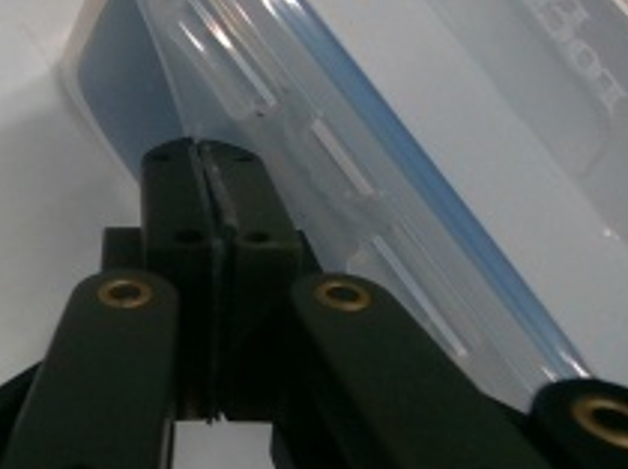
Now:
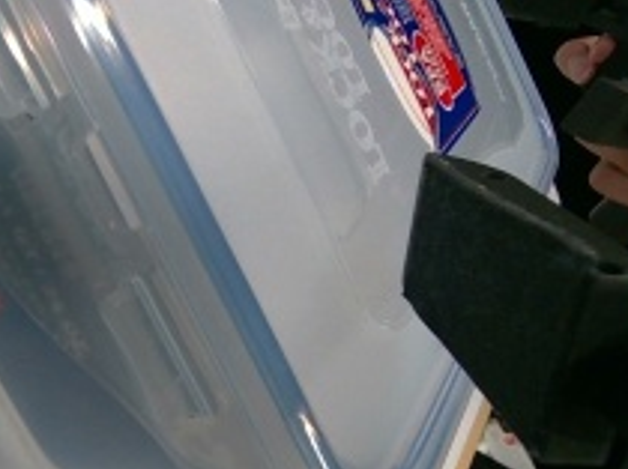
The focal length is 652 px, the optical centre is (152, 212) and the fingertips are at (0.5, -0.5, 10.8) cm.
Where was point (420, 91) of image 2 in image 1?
out of view
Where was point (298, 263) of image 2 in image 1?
[536, 205]
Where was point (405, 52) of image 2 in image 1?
out of view
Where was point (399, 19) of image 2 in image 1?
out of view
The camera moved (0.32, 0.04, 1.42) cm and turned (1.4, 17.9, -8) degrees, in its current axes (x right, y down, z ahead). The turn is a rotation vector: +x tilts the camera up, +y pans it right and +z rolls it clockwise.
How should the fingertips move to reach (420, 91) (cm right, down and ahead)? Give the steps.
Same point in image 1: out of view, so can't triangulate
Depth by eye ≈ 13.9 cm
Right of the camera = (x − centre x) × depth / focal length = (420 − 152) × 13.9 / 652 = 5.7 cm
Down from the camera = (y − centre y) × depth / focal length = (91 − 212) × 13.9 / 652 = -2.6 cm
From the fingertips = (right, down, depth) − fingertips = (5.7, -2.6, 13.9) − (0.5, -0.5, 10.8) = (5.2, -2.1, 3.1) cm
If I closed now, would that point be between the fingertips? no
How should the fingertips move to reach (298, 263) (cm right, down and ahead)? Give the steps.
Same point in image 1: (536, 205)
Lens distortion: small
With the camera's turn undone = (536, 205) rotated by (-1.4, -17.9, 8) degrees = (295, 255)
Shift in y = 255 − 263 = -8 px, too small to triangulate
Depth by eye ≈ 10.7 cm
Right of the camera = (x − centre x) × depth / focal length = (298 − 152) × 10.7 / 652 = 2.4 cm
Down from the camera = (y − centre y) × depth / focal length = (263 − 212) × 10.7 / 652 = 0.8 cm
From the fingertips = (right, down, depth) − fingertips = (2.4, 0.8, 10.7) − (0.5, -0.5, 10.8) = (1.9, 1.3, -0.1) cm
If I closed now, would that point be between the fingertips? maybe
